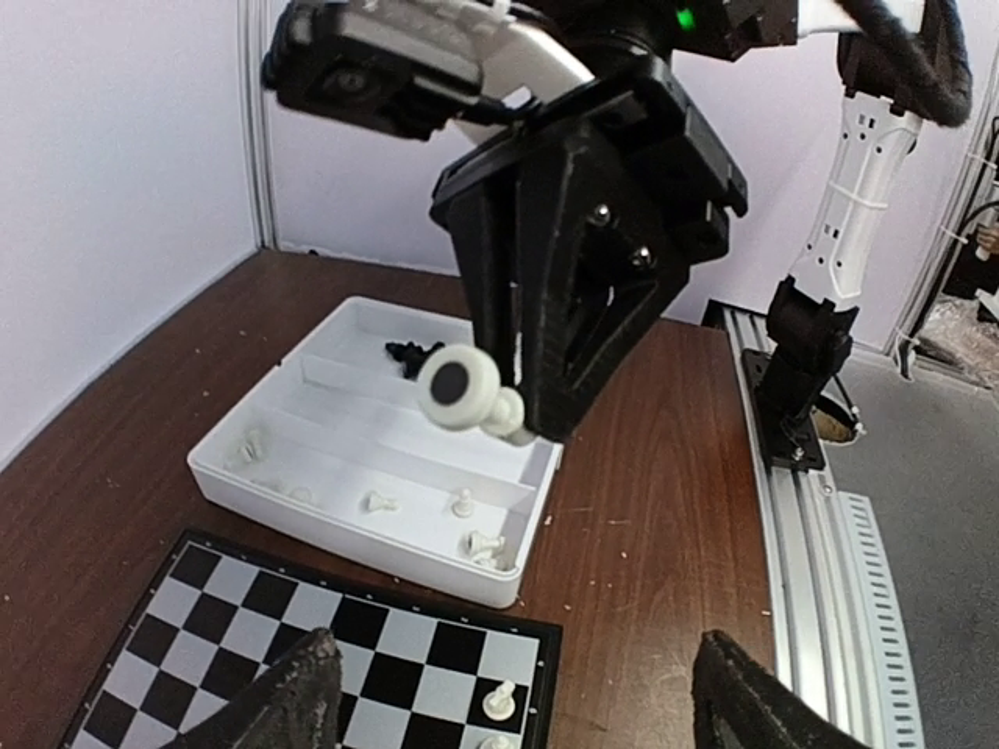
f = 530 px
**Could you say whether the white pawn at 497,706 or the white rectangular tray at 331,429 is closer to the end effector tips?**
white pawn

**Measured only along the gripper's pointing direction, how far away from the fingertips is the board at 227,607 in cm? Digits only.**
13.9

**Should the hand be moved left or right to match up with the board?**
left

